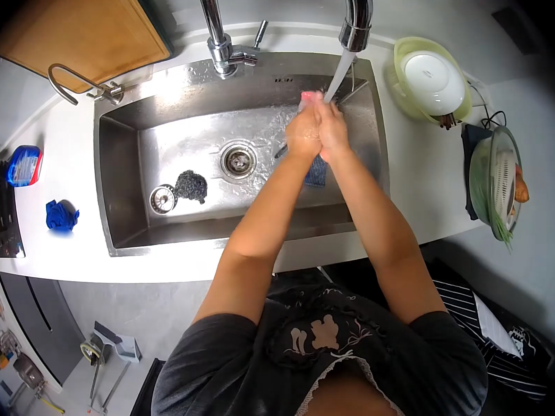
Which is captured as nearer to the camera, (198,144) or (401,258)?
(401,258)

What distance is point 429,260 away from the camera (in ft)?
2.609

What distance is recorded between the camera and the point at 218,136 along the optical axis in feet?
2.044

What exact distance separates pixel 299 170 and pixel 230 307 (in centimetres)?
22.5

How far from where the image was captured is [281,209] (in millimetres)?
304

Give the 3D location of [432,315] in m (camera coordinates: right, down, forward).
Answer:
(0.196, 0.130, 0.187)

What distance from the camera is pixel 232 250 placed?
27.5 cm

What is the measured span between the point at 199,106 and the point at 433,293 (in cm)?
68.6

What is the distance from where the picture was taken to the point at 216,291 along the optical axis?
23.8 cm

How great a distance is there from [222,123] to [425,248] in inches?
39.57

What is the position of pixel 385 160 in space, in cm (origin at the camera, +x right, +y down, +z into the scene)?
(26.9, -12.0, 47.7)

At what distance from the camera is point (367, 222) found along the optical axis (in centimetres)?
31.3

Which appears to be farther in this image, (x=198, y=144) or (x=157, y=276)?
(x=198, y=144)

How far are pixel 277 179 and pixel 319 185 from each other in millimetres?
381

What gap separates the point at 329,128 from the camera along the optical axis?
32.1 centimetres

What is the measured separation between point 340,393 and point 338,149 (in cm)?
33.4

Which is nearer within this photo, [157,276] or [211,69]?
[211,69]

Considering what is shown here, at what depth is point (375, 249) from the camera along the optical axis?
0.978ft

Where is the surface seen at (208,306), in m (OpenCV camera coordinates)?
(-0.081, 0.115, 0.223)

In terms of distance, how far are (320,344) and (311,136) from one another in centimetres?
32.1

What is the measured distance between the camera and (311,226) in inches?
24.49

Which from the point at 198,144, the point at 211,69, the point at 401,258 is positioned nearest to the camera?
the point at 401,258

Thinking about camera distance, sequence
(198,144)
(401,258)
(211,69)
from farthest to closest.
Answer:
(198,144), (211,69), (401,258)
